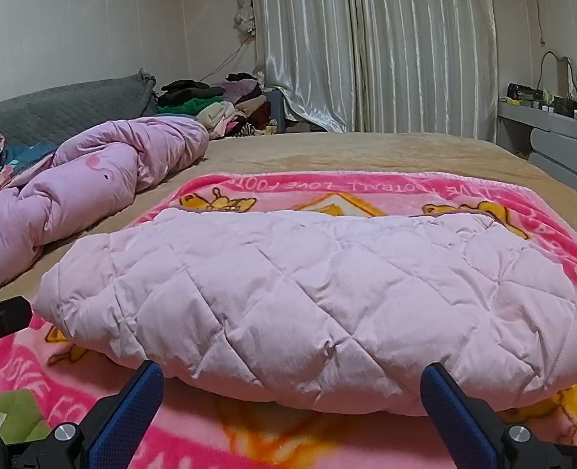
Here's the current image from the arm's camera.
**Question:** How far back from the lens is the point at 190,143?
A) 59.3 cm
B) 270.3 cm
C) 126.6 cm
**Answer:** C) 126.6 cm

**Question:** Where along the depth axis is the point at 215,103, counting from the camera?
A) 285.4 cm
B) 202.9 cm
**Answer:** B) 202.9 cm

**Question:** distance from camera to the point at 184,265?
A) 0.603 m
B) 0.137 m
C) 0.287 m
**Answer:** C) 0.287 m

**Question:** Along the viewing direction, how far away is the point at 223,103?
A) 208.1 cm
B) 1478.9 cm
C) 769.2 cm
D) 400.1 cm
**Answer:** A) 208.1 cm

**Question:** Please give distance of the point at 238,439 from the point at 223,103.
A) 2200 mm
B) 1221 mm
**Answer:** A) 2200 mm

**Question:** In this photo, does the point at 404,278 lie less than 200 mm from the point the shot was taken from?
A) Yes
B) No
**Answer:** B) No

